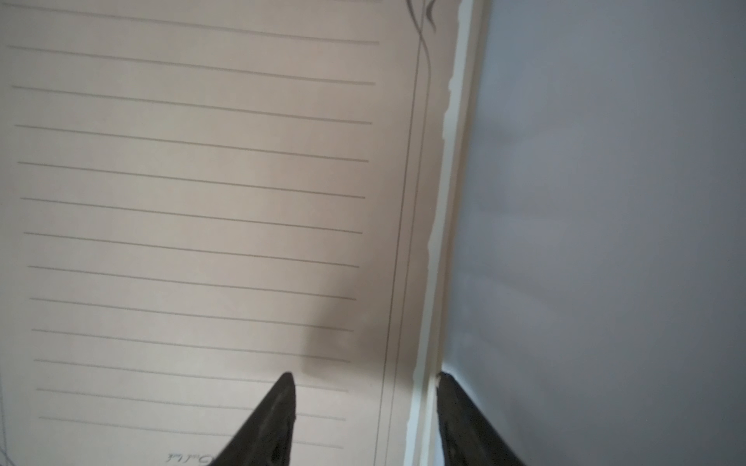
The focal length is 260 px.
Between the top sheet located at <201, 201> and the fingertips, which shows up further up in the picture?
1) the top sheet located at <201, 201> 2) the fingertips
1) the top sheet located at <201, 201>
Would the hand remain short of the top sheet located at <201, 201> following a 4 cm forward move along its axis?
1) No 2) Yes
1) No
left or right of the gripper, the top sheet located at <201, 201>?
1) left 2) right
1) left
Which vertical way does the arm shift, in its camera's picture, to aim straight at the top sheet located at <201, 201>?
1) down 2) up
2) up
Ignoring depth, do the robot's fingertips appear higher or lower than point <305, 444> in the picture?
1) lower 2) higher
2) higher
